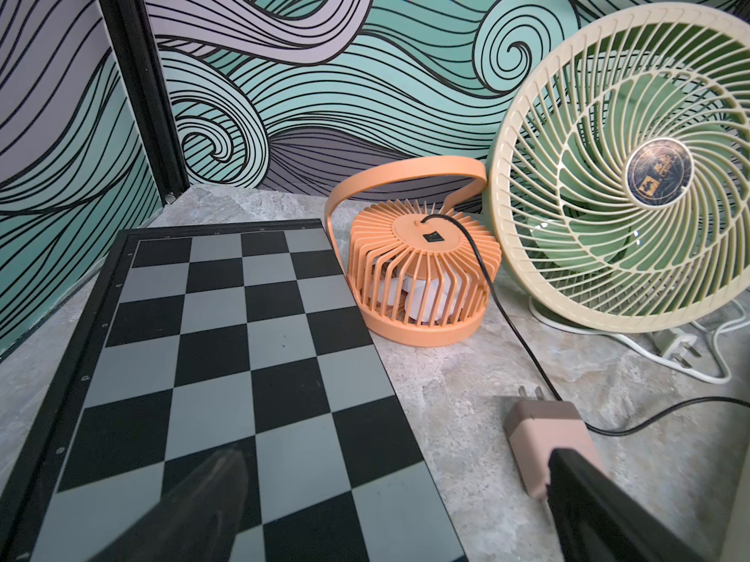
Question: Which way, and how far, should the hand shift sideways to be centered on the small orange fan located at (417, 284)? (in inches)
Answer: Right 0.6 inches.

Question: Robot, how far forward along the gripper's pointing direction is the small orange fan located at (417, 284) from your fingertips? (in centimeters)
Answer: 13.8 centimeters.

